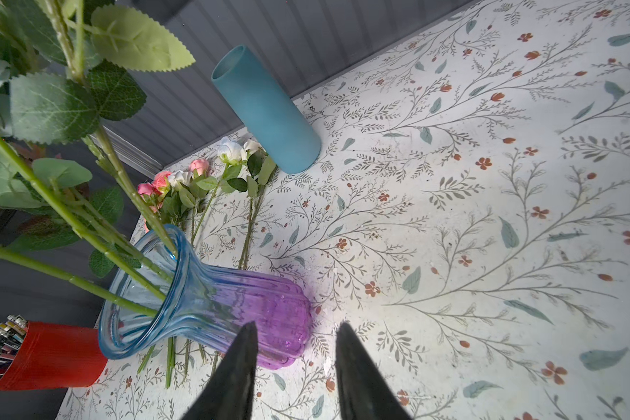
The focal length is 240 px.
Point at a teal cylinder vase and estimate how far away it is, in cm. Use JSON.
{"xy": [255, 95], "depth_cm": 36.3}
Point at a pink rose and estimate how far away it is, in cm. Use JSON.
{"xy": [199, 166], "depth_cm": 66.2}
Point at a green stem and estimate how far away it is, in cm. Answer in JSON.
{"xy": [50, 197], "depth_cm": 16.8}
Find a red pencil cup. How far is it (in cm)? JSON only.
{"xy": [59, 359], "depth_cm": 47.7}
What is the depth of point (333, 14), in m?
0.509
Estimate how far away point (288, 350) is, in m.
0.290
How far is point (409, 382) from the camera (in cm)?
25.1
